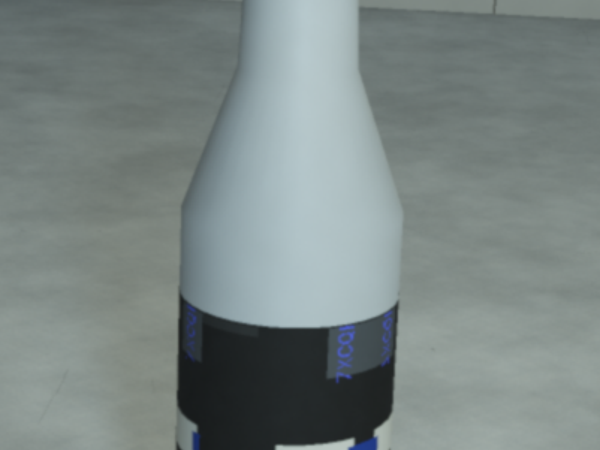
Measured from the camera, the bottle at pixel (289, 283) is 460 mm away.
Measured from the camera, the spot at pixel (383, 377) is 483 mm away.
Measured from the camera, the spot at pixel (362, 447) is 483 mm away.
